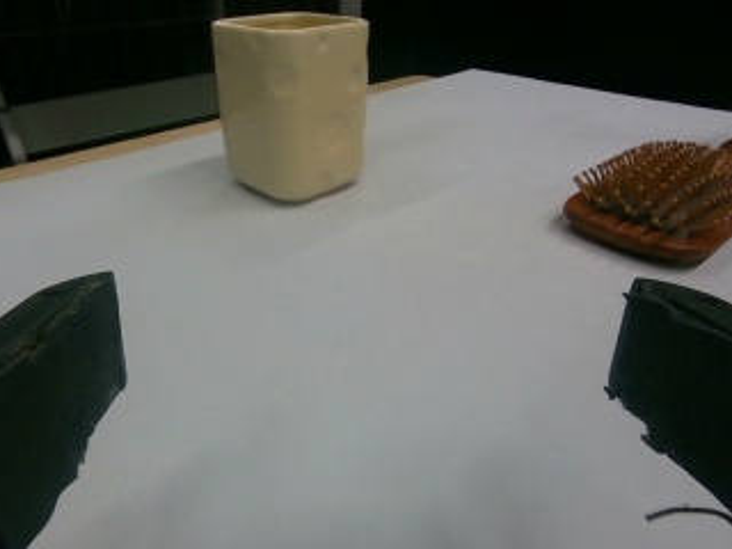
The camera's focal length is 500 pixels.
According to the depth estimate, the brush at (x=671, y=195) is 303 millimetres from the camera.
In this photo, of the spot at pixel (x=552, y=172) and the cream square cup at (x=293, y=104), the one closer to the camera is the cream square cup at (x=293, y=104).
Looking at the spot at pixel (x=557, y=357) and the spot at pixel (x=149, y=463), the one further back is the spot at pixel (x=557, y=357).
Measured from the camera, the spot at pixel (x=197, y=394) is 191 millimetres away.
